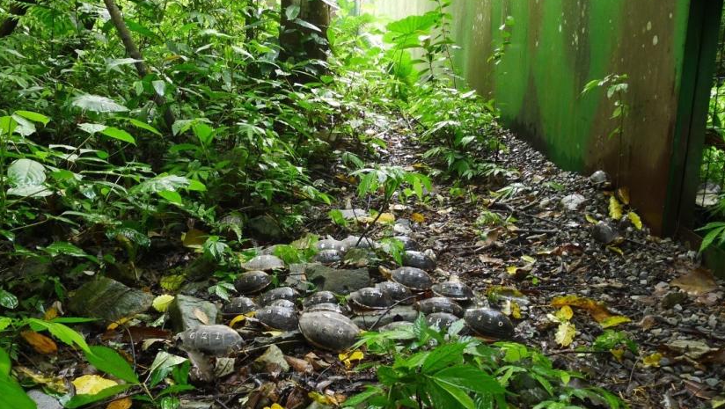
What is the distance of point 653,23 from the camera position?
131 inches

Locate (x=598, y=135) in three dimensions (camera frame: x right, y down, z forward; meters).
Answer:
(1.69, -0.50, 4.07)

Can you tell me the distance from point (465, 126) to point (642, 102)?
201 cm

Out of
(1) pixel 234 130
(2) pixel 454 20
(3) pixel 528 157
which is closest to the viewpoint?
(1) pixel 234 130

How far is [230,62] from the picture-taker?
406 centimetres

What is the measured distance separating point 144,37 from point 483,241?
10.5 feet

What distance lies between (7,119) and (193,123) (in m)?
1.48

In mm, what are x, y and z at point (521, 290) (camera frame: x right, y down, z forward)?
(863, 469, 3088)

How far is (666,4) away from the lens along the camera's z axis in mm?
3193

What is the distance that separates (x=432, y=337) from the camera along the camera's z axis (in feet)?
6.02

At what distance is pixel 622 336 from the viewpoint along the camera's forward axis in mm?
2486

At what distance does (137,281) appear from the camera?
3.04 metres

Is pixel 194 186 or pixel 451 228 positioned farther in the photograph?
pixel 451 228

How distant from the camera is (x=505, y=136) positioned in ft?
19.7

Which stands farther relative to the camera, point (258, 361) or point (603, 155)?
point (603, 155)

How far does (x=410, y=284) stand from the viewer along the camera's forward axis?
2.95m

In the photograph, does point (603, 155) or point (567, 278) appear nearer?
point (567, 278)

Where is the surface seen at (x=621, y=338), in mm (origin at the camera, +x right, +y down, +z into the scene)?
(1120, 578, 2466)

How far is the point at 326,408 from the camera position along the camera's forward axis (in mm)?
2044

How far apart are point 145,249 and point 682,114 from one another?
3.10 m

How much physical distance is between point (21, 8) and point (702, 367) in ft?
17.5

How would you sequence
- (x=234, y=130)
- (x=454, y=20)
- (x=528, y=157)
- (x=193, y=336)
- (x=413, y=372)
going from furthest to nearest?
(x=454, y=20)
(x=528, y=157)
(x=234, y=130)
(x=193, y=336)
(x=413, y=372)

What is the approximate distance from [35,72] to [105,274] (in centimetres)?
167
